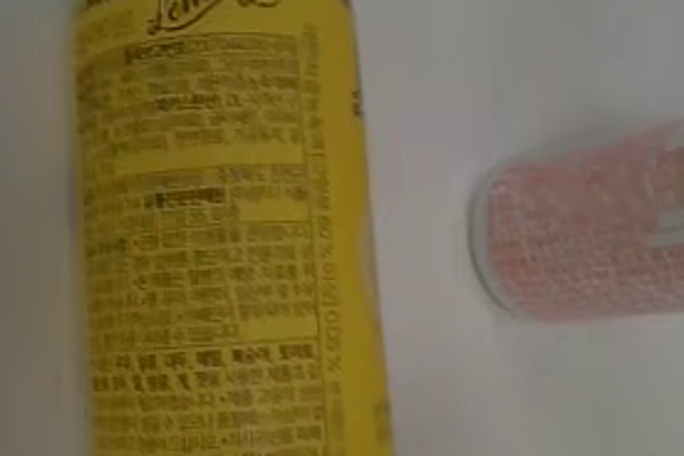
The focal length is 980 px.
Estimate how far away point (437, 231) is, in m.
0.294
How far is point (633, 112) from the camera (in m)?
0.352
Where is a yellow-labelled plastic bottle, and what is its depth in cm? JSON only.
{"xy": [241, 432], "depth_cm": 18.3}
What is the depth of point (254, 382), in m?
0.185
